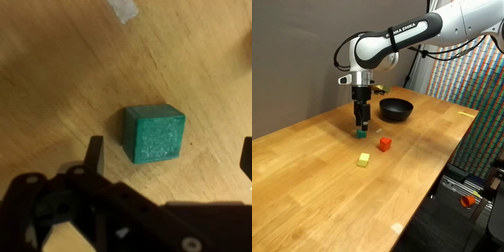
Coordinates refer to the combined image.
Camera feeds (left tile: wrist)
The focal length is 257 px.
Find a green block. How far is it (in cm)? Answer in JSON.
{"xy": [161, 138], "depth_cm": 16.5}
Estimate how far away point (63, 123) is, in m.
0.165
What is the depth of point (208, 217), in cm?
9.0
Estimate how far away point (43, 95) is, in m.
0.155
